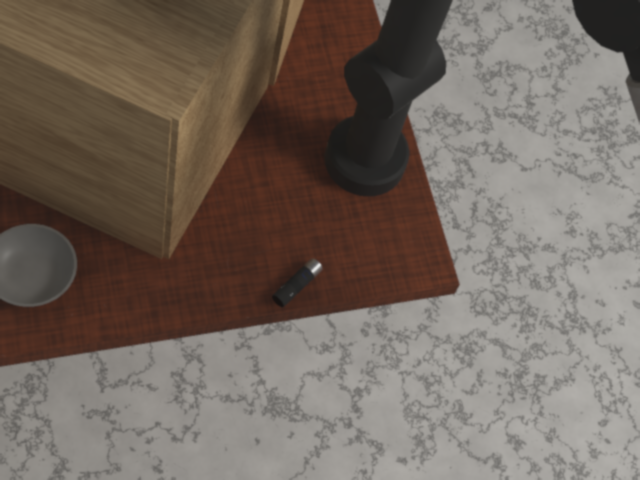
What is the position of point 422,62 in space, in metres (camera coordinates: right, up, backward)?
(0.104, 0.180, -1.277)

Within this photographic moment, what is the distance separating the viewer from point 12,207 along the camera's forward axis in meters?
1.407

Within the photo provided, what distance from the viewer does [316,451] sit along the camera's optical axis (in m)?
2.183

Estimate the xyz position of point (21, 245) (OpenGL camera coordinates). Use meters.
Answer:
(-0.327, -0.006, -1.379)

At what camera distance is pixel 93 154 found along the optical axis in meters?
1.267

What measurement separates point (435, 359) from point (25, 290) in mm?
1087

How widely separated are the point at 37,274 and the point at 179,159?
25.2 centimetres

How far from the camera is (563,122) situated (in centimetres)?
257.6

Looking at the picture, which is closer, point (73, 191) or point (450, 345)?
point (73, 191)

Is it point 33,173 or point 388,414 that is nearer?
point 33,173

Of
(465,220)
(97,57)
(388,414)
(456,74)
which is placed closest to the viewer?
(97,57)

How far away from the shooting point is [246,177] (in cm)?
146.6

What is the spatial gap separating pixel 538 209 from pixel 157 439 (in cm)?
87.4

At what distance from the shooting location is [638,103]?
1.037 metres

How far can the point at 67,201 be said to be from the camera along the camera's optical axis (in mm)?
1382

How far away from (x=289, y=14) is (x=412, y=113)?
112.5 cm

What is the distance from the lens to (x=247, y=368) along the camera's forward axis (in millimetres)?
2235
